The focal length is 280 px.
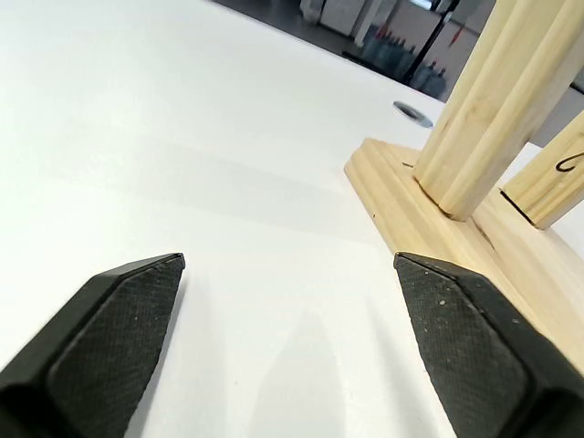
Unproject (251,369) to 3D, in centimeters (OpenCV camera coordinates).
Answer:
(-1.4, 4.4, 9.4)

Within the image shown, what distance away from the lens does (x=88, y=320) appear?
2.29 inches

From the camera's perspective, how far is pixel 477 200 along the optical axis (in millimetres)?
160

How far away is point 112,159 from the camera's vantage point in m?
0.136

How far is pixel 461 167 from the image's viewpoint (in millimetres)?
164

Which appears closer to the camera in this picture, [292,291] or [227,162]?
[292,291]

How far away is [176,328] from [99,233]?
0.165ft

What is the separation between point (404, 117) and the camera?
0.355 m

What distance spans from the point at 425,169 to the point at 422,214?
0.038m

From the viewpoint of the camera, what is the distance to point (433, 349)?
7.4 centimetres

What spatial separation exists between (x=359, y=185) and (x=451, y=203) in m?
0.057

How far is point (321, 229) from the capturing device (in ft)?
0.511

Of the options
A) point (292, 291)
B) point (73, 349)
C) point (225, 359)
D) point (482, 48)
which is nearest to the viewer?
point (73, 349)

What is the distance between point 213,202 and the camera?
139 millimetres

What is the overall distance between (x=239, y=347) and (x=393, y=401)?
2.36 inches

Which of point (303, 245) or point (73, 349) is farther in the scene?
point (303, 245)

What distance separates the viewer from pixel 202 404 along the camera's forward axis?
84mm

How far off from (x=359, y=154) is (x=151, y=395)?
179 millimetres

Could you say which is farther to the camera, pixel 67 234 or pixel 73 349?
pixel 67 234

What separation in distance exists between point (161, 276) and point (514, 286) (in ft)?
0.547

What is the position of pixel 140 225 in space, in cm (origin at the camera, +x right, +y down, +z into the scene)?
(-6.4, -0.6, 11.7)

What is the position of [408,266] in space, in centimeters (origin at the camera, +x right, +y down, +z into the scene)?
(3.8, 0.9, 9.0)

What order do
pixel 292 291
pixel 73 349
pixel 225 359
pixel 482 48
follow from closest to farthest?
1. pixel 73 349
2. pixel 225 359
3. pixel 292 291
4. pixel 482 48
